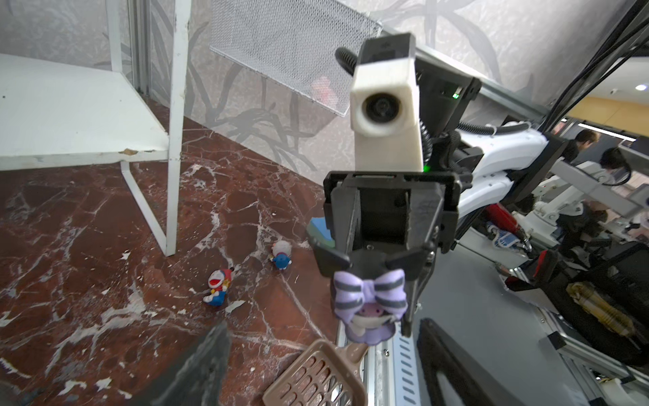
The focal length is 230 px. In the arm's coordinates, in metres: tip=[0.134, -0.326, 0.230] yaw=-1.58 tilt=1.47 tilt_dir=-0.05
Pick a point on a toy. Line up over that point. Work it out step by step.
Toy: pixel (368, 305)
Spot straight below the gripper: below the image
Error right in the image ≈ 0.017 m
Error up in the image ≈ 0.008 m
Image right, in the arm's axes = (cos(yaw), sin(yaw)) = (cos(-1.58), sin(-1.58)) = (-0.009, -1.000)
Image up, in the arm's axes = (-sin(yaw), cos(yaw)) = (1.000, -0.009)
Move = error right × image right + error up × image up = 0.017 × (-0.009, -1.000) + 0.008 × (1.000, -0.009) = (0.008, -0.017) m
Target = tip + move = (0.134, -0.326) + (0.008, -0.017) = (0.142, -0.343) m
Distance to move = √(0.008² + (-0.017)²) = 0.019 m
Lined up before the move (within 0.02 m)? 0.019 < 0.02, so yes
